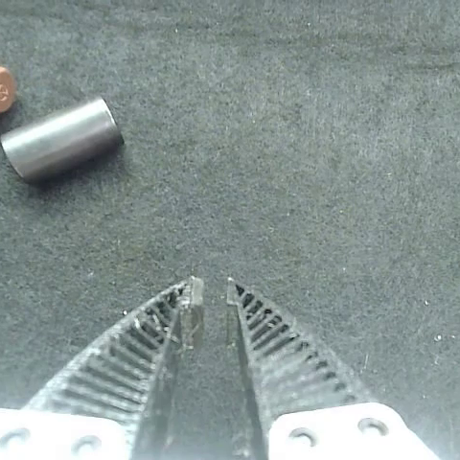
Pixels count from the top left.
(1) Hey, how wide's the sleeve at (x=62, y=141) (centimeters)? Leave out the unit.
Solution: 1.8
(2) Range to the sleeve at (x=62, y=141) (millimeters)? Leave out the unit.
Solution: 145
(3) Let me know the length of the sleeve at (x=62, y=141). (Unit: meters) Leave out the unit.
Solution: 0.036
